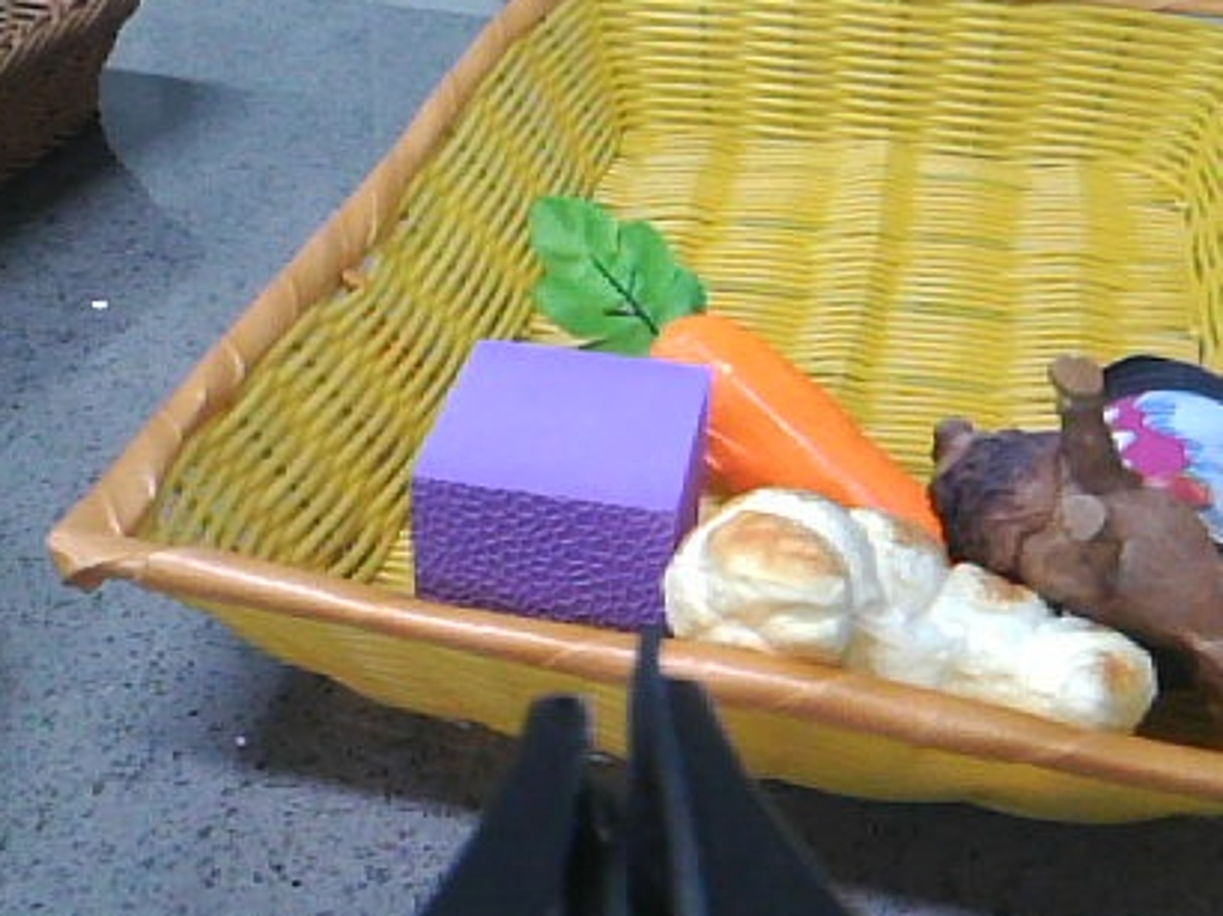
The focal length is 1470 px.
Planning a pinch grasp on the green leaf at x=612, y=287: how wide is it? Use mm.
Approximately 42 mm
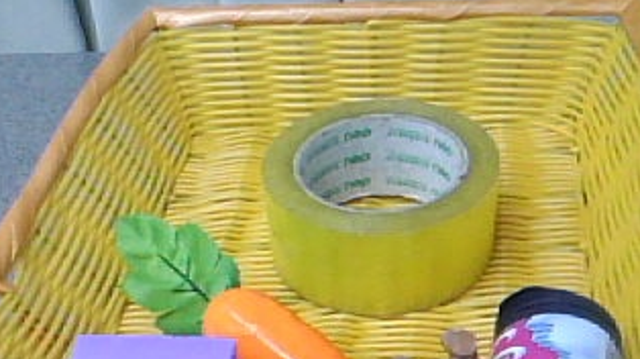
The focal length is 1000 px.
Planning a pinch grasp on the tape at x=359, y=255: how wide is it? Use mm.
Approximately 104 mm
